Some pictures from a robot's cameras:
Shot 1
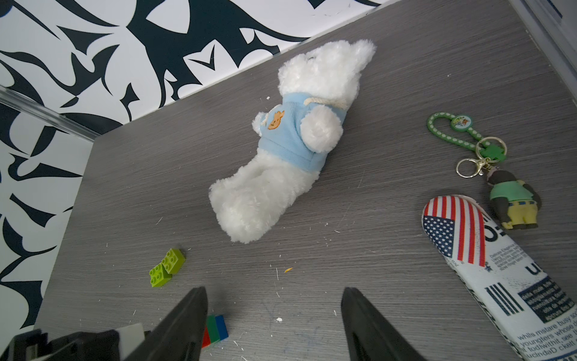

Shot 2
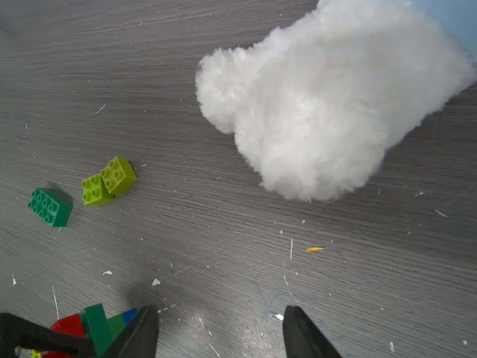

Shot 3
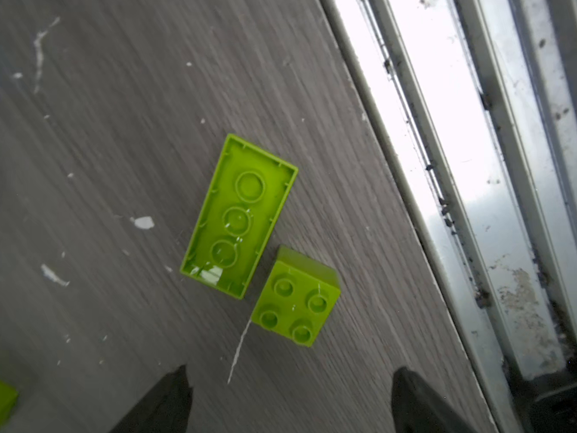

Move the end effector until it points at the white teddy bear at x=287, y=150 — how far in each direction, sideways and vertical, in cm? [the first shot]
Right 1.0 cm; up 0.2 cm
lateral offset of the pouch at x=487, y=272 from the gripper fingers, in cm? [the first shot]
Right 20.3 cm
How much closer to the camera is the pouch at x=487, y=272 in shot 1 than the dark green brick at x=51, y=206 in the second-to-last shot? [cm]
12.3 cm
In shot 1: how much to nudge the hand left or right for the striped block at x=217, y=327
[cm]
Left 9.6 cm
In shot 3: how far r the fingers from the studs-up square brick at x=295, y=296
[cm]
About 4.0 cm
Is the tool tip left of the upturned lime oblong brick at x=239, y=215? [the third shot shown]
No
